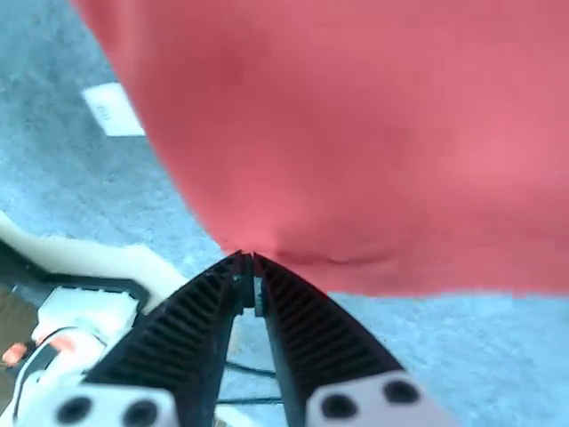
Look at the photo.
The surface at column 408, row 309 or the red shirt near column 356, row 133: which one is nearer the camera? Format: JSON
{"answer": "red shirt near column 356, row 133"}
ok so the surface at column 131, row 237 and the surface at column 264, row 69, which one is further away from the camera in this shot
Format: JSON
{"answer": "surface at column 131, row 237"}
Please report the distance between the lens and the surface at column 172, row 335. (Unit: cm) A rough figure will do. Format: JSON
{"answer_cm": 9}
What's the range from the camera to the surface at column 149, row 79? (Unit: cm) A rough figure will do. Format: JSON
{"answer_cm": 13}
